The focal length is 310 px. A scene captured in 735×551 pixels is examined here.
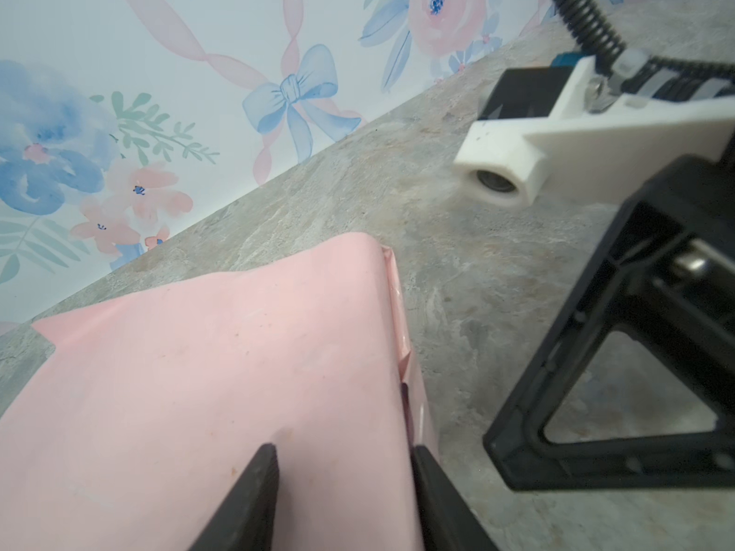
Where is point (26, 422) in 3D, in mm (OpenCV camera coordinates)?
(-153, 61, 129)

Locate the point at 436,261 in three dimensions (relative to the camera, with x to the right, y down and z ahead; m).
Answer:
(0.053, -0.010, 0.248)

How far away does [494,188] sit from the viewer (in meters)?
0.150

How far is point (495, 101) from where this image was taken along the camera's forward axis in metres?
0.136

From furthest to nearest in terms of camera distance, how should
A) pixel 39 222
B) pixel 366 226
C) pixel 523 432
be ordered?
pixel 39 222
pixel 366 226
pixel 523 432

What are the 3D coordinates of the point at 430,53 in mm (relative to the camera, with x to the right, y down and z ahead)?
(98, -329, 513)

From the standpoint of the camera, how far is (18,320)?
0.389 m

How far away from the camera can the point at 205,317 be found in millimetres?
142

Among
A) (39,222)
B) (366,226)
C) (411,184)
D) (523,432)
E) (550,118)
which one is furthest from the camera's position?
(39,222)

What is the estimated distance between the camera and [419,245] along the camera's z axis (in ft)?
0.870

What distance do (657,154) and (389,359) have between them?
9.9 centimetres

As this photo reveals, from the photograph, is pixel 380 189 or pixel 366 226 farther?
pixel 380 189

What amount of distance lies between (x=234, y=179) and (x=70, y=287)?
261 mm

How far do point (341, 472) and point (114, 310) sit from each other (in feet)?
0.509

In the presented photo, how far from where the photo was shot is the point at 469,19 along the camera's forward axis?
521 mm

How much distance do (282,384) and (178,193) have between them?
41.3cm

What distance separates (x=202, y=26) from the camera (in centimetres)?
36.1

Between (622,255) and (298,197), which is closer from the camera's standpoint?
(622,255)

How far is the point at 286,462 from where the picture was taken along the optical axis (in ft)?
0.310

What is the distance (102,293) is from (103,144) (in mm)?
169

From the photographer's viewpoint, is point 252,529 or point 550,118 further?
point 550,118

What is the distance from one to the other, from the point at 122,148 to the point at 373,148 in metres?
0.312

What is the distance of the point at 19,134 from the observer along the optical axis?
32.1 centimetres
